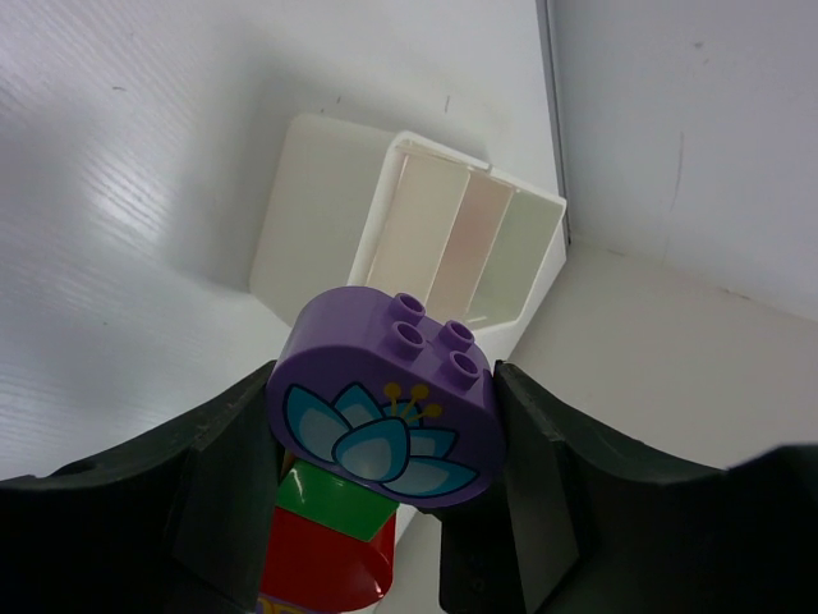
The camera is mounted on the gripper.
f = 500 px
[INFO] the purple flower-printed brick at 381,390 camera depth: 4.5 inches.
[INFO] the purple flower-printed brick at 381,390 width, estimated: 2.3 inches.
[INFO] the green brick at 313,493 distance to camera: 5.3 inches.
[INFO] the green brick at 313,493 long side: 1.2 inches.
